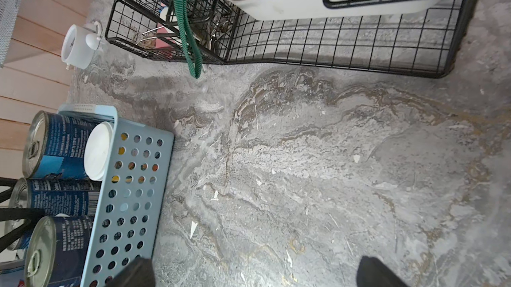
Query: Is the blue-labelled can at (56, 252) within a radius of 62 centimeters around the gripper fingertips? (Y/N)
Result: Y
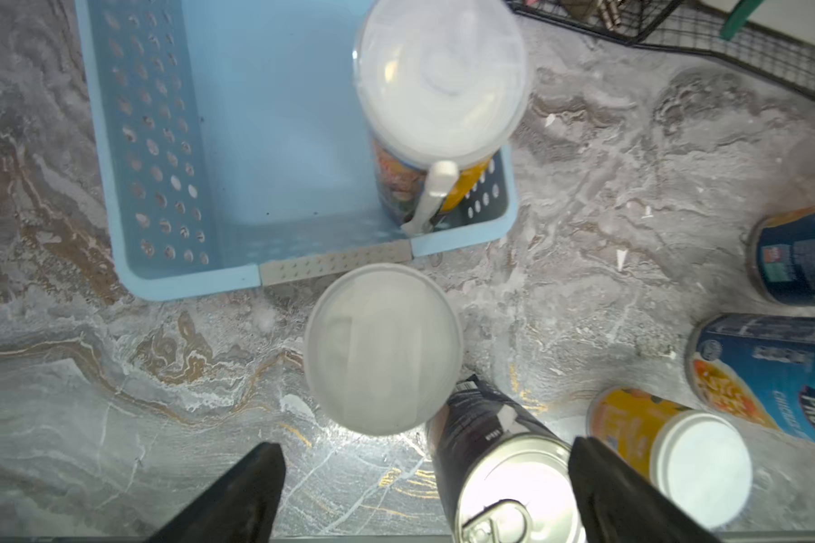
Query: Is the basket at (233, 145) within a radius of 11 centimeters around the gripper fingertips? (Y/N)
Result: N
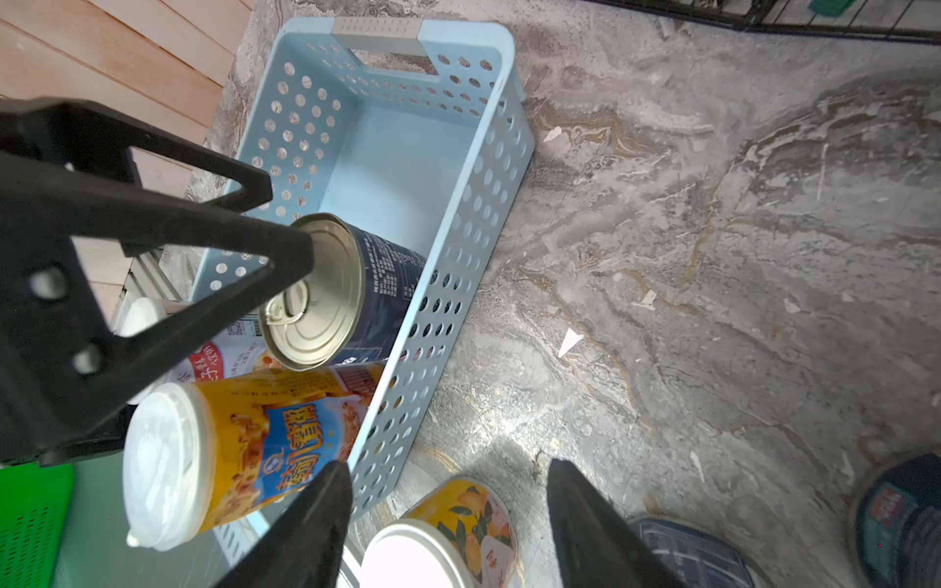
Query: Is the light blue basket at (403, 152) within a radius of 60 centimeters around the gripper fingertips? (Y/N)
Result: Y
